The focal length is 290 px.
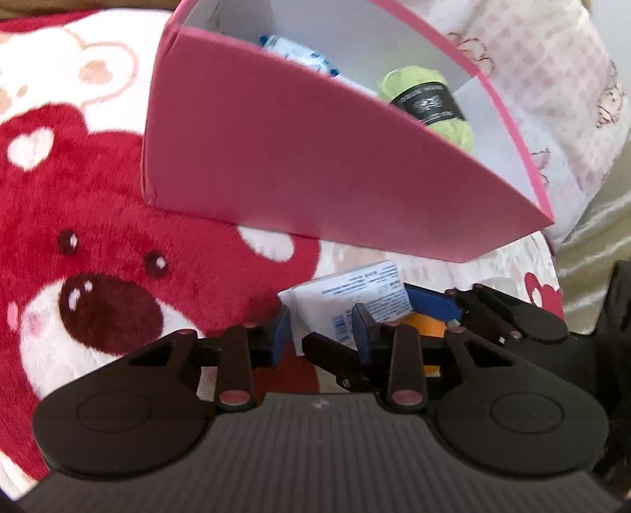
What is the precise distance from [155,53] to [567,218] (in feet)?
2.150

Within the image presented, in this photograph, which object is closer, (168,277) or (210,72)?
(210,72)

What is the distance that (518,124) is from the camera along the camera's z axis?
1.055ft

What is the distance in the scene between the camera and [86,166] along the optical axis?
0.124 metres

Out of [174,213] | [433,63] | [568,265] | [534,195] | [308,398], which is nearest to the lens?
[308,398]

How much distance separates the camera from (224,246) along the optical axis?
15.6 cm

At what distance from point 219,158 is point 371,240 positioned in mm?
123

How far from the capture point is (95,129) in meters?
0.133

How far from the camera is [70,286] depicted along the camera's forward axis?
0.332ft

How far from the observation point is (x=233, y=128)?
0.095 meters

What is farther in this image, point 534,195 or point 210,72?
point 534,195

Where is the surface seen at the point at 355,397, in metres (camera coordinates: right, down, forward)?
(0.009, 0.036, 0.062)

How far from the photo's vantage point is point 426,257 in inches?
9.64

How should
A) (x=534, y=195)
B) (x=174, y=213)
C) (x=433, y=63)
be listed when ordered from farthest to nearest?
(x=433, y=63), (x=534, y=195), (x=174, y=213)

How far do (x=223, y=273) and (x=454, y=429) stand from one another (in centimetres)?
13.1

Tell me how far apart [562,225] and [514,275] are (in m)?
0.239

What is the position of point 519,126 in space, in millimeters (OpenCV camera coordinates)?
(286, -167, 322)

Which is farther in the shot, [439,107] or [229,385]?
[439,107]

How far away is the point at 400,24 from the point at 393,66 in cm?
5.4

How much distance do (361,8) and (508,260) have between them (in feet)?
1.140

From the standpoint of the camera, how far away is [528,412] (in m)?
0.046

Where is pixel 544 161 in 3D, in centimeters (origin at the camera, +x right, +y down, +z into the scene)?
(35.0, -12.8, 34.5)

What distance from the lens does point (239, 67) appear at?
7.1 cm
